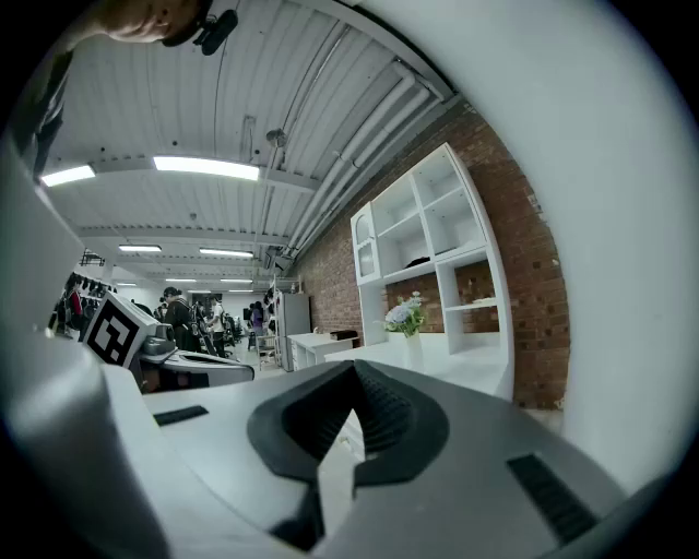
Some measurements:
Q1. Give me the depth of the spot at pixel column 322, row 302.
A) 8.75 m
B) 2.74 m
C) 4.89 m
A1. B

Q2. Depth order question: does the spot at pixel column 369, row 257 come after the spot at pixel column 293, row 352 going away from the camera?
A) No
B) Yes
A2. A

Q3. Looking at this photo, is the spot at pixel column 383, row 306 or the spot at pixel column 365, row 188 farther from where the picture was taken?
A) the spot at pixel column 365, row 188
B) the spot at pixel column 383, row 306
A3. A

